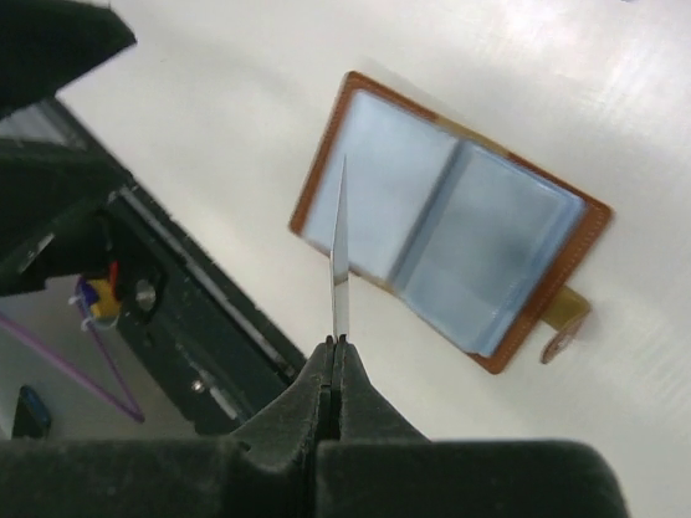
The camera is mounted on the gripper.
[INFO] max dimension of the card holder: 17.1cm
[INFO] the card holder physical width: 9.7cm
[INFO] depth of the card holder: 25.3cm
